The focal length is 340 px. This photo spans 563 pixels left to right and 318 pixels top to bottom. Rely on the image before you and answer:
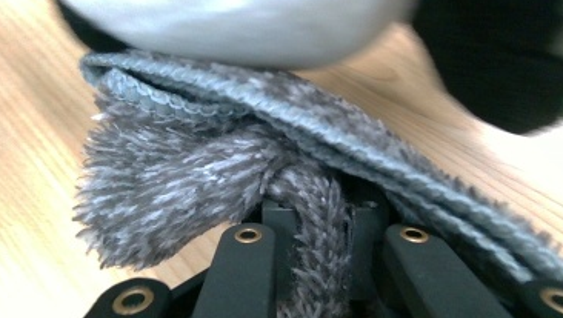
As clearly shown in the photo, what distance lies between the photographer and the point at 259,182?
0.083 m

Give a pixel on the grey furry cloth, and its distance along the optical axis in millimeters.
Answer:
(189, 178), 82 millimeters

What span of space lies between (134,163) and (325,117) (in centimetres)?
5.1

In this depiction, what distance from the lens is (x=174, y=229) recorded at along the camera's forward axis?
83 millimetres

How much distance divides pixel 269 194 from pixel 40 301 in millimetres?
120

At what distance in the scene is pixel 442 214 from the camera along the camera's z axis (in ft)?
0.245

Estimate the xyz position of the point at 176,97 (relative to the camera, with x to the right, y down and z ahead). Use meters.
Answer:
(-0.027, -0.016, 0.086)

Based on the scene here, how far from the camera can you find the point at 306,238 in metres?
0.079

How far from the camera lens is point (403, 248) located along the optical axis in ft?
0.221

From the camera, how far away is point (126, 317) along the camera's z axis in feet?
0.173

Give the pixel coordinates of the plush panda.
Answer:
(236, 17)

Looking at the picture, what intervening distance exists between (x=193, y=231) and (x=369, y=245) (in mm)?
44

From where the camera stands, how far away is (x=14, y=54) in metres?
0.200

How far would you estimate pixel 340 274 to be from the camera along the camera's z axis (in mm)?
80

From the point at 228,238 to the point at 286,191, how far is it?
0.019 meters

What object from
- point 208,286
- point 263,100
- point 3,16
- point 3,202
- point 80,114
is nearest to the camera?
point 208,286

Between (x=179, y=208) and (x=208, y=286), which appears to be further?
(x=179, y=208)

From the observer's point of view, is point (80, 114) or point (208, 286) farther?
point (80, 114)

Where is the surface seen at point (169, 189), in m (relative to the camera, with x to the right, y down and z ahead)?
(-0.027, 0.008, 0.083)
